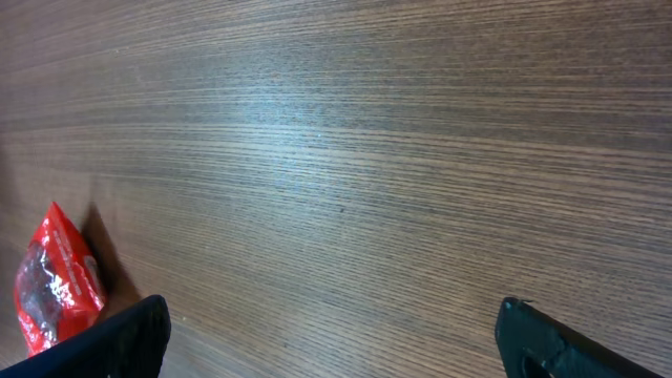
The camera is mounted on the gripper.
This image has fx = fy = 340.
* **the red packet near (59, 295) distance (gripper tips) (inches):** 10.9
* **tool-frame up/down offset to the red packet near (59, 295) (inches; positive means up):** -4.5
